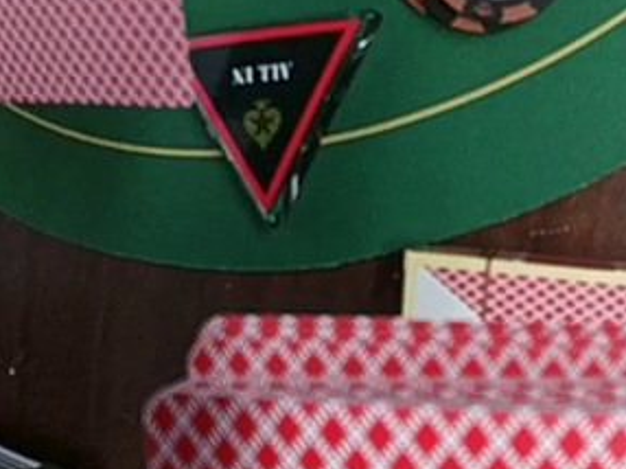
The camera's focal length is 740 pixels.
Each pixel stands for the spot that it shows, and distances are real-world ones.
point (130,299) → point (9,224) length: 61 mm
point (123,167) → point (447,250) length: 114 mm
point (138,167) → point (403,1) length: 101 mm
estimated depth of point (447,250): 193 mm
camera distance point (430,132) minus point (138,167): -34 mm
